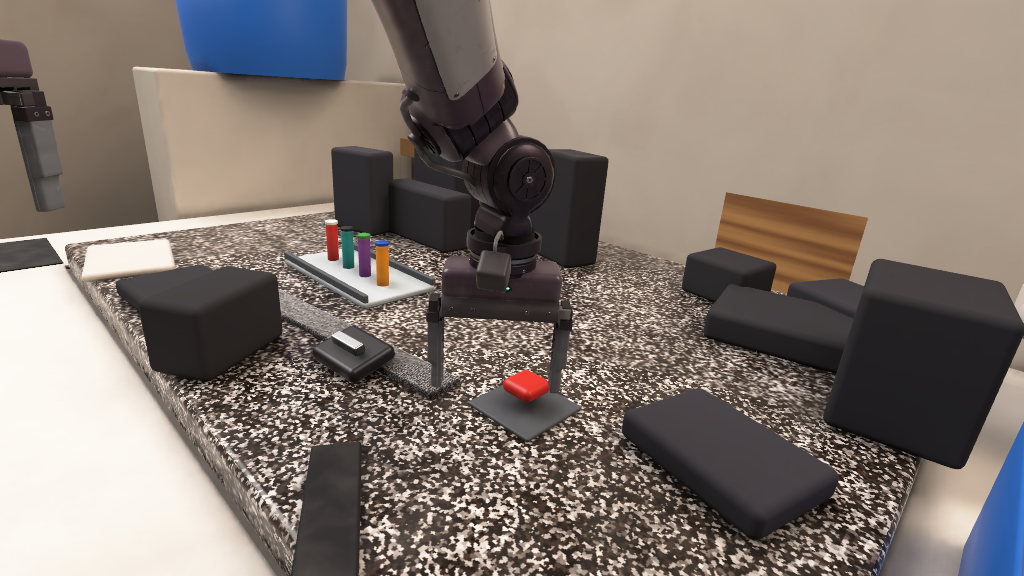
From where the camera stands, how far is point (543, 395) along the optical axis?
26.17 inches

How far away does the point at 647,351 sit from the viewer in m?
0.811

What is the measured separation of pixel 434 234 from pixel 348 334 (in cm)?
51.9

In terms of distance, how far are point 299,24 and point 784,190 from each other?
134.0cm

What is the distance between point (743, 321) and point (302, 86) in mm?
1492

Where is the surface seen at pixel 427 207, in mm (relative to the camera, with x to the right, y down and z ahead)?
(-192, -183, 1207)

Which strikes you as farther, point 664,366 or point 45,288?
point 45,288

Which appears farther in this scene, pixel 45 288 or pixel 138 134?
pixel 138 134

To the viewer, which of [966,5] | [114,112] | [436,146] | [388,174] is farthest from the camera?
[114,112]

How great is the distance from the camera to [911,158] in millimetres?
986

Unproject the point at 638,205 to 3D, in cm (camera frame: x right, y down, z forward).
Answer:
(33.5, -21.8, 140.5)

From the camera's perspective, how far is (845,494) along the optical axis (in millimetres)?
538

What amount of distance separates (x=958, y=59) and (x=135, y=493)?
1353 millimetres

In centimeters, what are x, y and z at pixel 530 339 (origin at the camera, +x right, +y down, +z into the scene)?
(2.9, 8.0, 82.4)

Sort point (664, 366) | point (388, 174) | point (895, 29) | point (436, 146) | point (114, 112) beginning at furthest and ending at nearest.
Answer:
point (114, 112)
point (388, 174)
point (895, 29)
point (664, 366)
point (436, 146)

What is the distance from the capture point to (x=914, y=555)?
531 millimetres

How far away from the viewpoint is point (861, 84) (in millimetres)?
1015

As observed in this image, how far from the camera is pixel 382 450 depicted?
55.6 centimetres

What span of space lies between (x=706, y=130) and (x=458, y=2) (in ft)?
3.605

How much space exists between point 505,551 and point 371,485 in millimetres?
147

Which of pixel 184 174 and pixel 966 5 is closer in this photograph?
pixel 966 5

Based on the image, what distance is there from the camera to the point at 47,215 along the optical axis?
2242 millimetres

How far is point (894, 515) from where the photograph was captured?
517 millimetres
